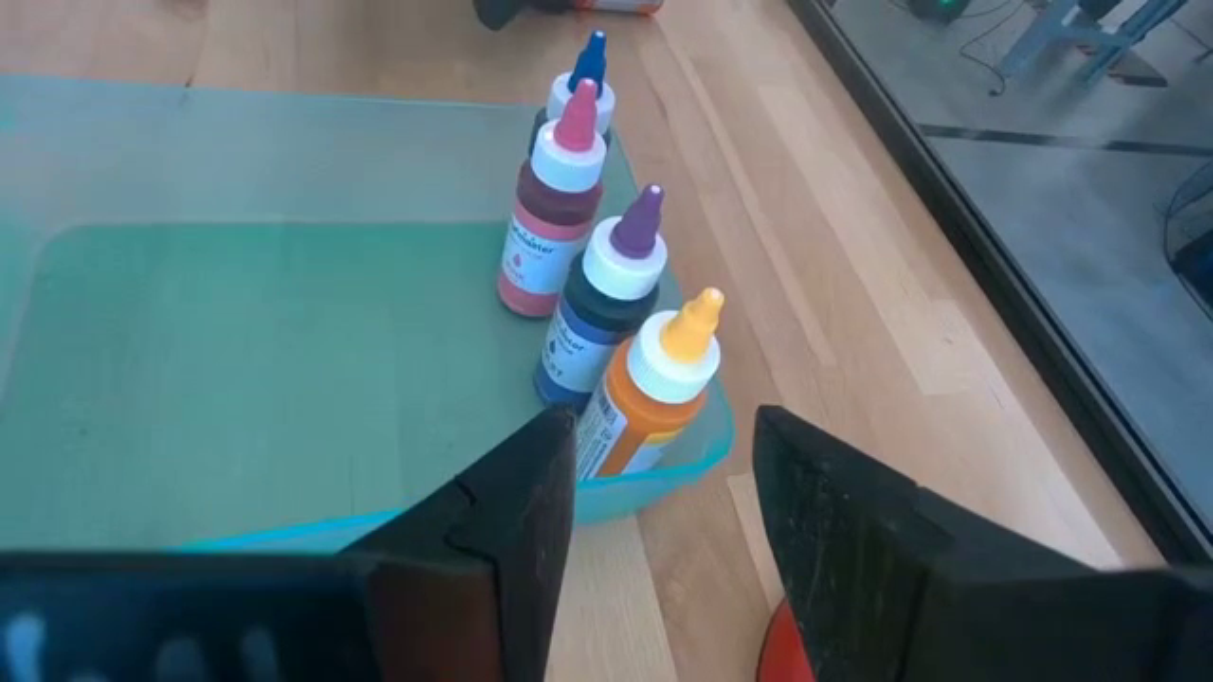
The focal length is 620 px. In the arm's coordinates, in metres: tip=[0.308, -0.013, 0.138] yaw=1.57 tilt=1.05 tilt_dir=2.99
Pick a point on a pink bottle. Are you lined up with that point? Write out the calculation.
Pink bottle: at (561, 169)
Where the gripper would land if lowered straight down: (531, 640)
Gap right in the image: about -0.014 m (as if seen from straight overhead; perspective puts the point's pixel right of the landing spot)
Gap up in the image: about 0.142 m
Image right, in the arm's axes = (cos(yaw), sin(yaw)) = (cos(1.57), sin(1.57)) = (0.001, 1.000)
Image up, in the arm's axes = (-sin(yaw), cos(yaw)) = (-1.000, 0.001)
Move = gap right * image right + gap up * image up = -0.014 * (0.001, 1.000) + 0.142 * (-1.000, 0.001) = (-0.142, -0.014) m
New position = tip + move = (0.308, -0.013) + (-0.142, -0.014) = (0.166, -0.027) m
Length of the move = sqrt((-0.142)^2 + (-0.014)^2) = 0.143 m
Lined up (within 0.02 m)? 0.143 >= 0.02, so no
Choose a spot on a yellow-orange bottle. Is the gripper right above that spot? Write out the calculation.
Yellow-orange bottle: at (651, 394)
Where the gripper would land if lowered straight down: (531, 640)
Gap right in the image: about 0.021 m
Gap up in the image: about 0.056 m
Image right, in the arm's axes = (cos(yaw), sin(yaw)) = (cos(1.57), sin(1.57)) = (0.001, 1.000)
Image up, in the arm's axes = (-sin(yaw), cos(yaw)) = (-1.000, 0.001)
Move = gap right * image right + gap up * image up = 0.021 * (0.001, 1.000) + 0.056 * (-1.000, 0.001) = (-0.056, 0.021) m
New position = tip + move = (0.308, -0.013) + (-0.056, 0.021) = (0.252, 0.008) m
Length of the move = sqrt((-0.056)^2 + 0.021^2) = 0.060 m
Lined up (within 0.02 m)? 0.060 >= 0.02, so no
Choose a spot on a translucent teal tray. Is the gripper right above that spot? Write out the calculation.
Translucent teal tray: at (268, 351)
Where the gripper would land if lowered straight down: (531, 640)
Gap right in the image: about -0.120 m
Gap up in the image: about 0.103 m
Image right, in the arm's axes = (cos(yaw), sin(yaw)) = (cos(1.57), sin(1.57)) = (0.001, 1.000)
Image up, in the arm's axes = (-sin(yaw), cos(yaw)) = (-1.000, 0.001)
Move = gap right * image right + gap up * image up = -0.120 * (0.001, 1.000) + 0.103 * (-1.000, 0.001) = (-0.103, -0.120) m
New position = tip + move = (0.308, -0.013) + (-0.103, -0.120) = (0.205, -0.133) m
Length of the move = sqrt((-0.103)^2 + (-0.120)^2) = 0.158 m
Lined up (within 0.02 m)? 0.158 >= 0.02, so no
